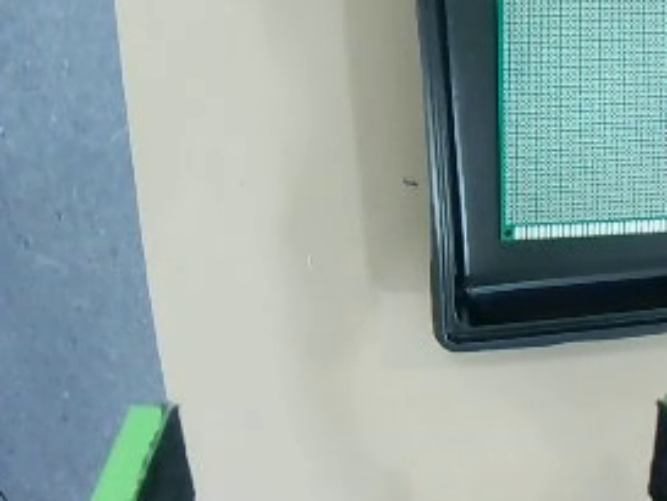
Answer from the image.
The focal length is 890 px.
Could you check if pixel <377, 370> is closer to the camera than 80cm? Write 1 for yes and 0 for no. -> 1
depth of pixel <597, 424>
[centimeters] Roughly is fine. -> 38cm
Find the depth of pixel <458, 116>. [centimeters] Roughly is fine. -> 33cm
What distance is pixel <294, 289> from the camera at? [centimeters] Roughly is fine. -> 37cm
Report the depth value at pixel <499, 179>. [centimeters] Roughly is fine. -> 34cm
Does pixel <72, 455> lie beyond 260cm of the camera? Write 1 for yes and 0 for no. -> 0
